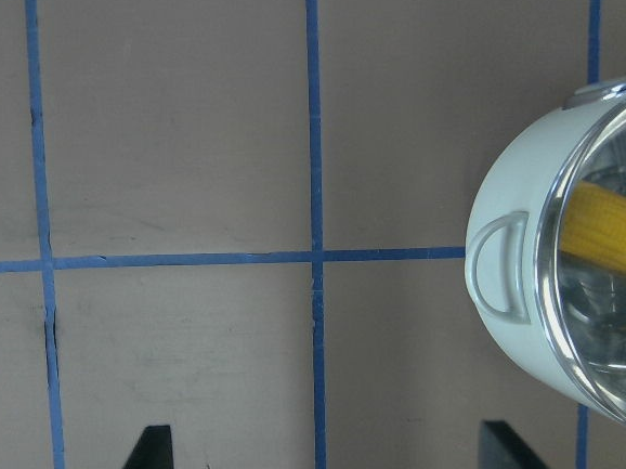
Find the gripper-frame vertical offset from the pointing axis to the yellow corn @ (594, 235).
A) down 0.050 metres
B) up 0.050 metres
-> B
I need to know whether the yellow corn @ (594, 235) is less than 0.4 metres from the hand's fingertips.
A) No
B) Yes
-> B
